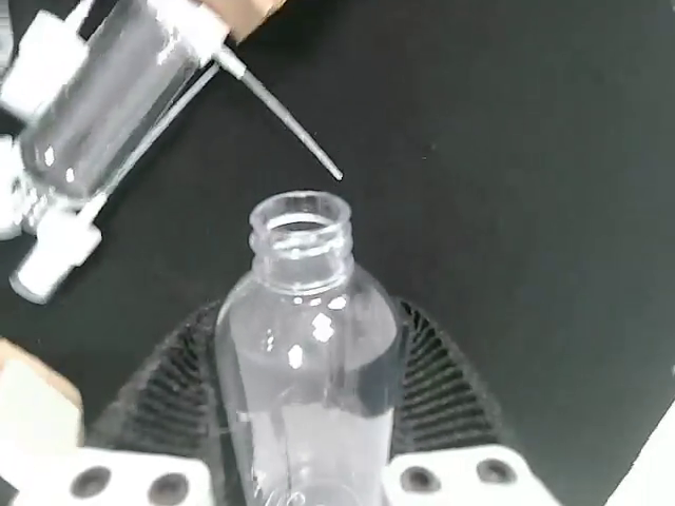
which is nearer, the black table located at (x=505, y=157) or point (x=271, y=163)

point (x=271, y=163)

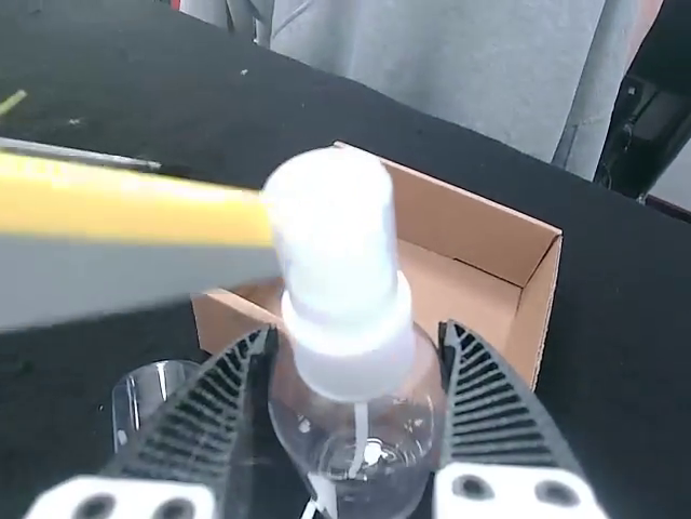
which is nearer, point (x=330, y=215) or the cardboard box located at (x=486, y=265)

point (x=330, y=215)

